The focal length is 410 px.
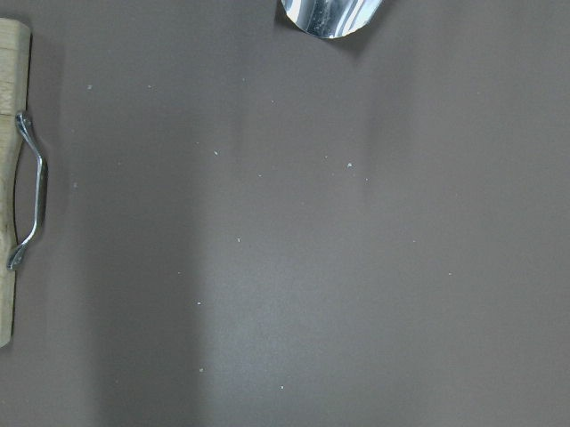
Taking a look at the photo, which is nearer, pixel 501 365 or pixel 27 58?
pixel 27 58

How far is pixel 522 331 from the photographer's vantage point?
1.129 ft

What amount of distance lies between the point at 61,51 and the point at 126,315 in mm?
205

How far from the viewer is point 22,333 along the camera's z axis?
0.325 meters

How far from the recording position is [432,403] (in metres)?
0.348

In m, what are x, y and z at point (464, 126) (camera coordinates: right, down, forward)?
(0.139, -0.067, 0.320)

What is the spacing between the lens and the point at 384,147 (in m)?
0.320

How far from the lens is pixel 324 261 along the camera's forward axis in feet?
1.079

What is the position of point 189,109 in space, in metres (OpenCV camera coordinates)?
(-0.073, -0.077, 0.310)

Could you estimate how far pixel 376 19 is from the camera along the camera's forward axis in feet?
1.007

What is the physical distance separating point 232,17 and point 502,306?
1.030 feet

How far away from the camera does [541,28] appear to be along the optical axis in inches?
12.33

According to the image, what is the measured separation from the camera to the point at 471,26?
0.311 meters

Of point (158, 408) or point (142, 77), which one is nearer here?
point (142, 77)

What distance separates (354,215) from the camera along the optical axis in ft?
1.067

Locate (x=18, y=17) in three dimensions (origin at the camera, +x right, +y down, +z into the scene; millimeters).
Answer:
(-194, -141, 296)

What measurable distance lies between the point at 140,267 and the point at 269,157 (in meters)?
0.133

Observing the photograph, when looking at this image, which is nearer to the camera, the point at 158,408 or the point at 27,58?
the point at 27,58

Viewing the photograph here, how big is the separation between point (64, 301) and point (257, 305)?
15.2 cm

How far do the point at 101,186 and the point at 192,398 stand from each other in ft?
0.612

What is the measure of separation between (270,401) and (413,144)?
0.239m
